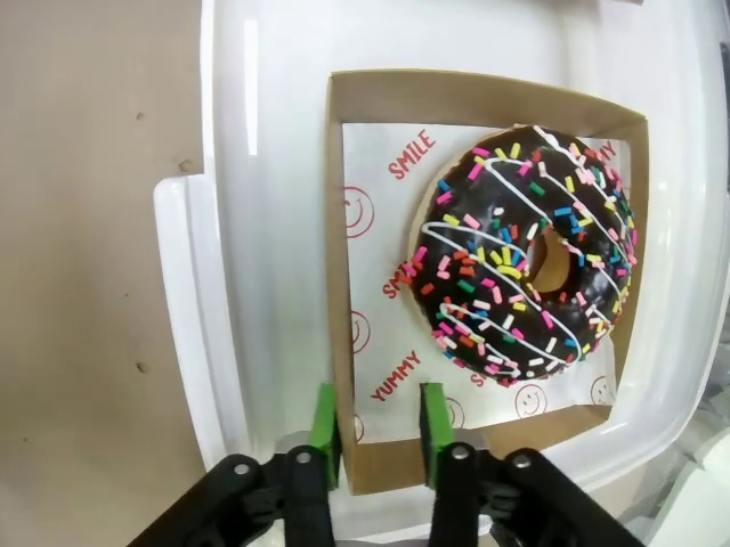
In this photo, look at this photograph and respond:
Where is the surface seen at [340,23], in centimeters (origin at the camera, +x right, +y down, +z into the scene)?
(-0.6, -9.0, 12.2)

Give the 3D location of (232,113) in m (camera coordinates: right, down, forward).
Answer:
(-0.041, -0.056, 0.124)

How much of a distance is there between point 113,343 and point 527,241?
146mm

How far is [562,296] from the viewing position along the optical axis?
0.128 m

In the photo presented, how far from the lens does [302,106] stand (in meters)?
0.129

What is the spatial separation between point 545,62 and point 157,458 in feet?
0.739

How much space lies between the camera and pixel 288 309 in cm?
14.7

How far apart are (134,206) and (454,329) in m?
0.112

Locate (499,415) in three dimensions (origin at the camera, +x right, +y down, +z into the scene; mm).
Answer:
(59, 54, 162)

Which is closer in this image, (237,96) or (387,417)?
(237,96)

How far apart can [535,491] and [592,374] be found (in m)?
0.118

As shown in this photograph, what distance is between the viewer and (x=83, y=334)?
13.0 centimetres

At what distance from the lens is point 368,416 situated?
0.527 ft

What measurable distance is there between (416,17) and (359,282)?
9.8 cm

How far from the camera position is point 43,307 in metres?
0.125

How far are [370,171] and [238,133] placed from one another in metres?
0.045

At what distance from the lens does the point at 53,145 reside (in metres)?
0.111

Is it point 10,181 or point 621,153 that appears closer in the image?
point 10,181

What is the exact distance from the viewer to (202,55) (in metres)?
0.113

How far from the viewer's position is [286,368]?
6.01 inches
